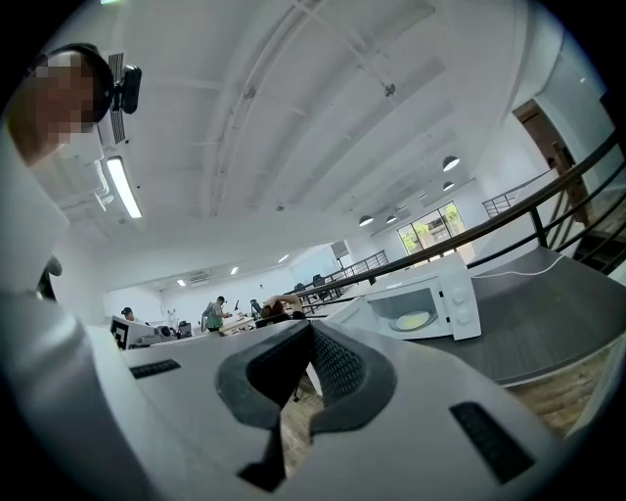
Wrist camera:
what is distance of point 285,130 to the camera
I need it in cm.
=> 234.7
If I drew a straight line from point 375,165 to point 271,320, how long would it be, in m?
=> 4.974
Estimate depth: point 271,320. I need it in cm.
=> 114.9
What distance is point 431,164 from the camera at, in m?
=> 4.467
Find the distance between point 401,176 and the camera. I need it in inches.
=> 195.7
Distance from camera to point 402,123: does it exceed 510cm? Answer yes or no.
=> no
